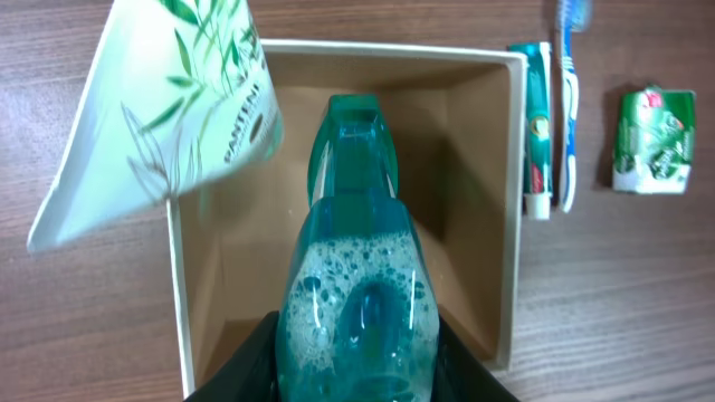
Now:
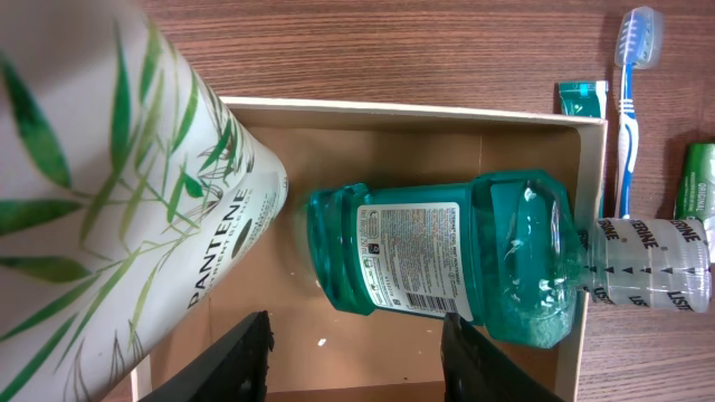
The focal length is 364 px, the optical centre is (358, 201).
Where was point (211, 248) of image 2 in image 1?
[238, 120]
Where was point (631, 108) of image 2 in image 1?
[571, 65]
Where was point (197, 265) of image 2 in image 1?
[230, 127]
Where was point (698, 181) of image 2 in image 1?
[629, 125]
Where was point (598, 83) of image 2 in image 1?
[541, 44]
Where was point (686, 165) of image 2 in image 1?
[620, 113]
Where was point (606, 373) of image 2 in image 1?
[563, 296]
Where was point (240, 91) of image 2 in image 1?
hidden
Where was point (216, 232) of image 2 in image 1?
[241, 108]
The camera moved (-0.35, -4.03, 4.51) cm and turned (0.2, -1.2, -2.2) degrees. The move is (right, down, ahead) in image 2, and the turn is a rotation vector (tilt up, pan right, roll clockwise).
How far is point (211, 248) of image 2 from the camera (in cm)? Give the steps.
In image 1: (238, 120)
Lens distortion: small
Without the rotation = (238, 120) rotated by (-0.2, 1.2, 2.2) degrees = (250, 117)
Disparity in y = 117 - 248 = -131 px
Pixels from centre = 117 - 201 = -84 px
Depth = (focal length * move down - pixels from centre * move ahead) / disparity = (364 * (-4.03) - (-84) * 4.51) / (-131) = (-1466.92 - (-378.84)) / (-131) = -1088.08 / (-131) = 8.3 cm
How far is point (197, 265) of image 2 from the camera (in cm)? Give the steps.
In image 1: (230, 127)
Lens distortion: small
Without the rotation = (230, 127) rotated by (-0.2, 1.2, 2.2) degrees = (241, 124)
Disparity in y = 124 - 265 = -141 px
Pixels from centre = 124 - 201 = -77 px
Depth = (focal length * move down - pixels from centre * move ahead) / disparity = (364 * (-4.03) - (-77) * 4.51) / (-141) = (-1466.92 - (-347.27)) / (-141) = -1119.65 / (-141) = 7.9 cm
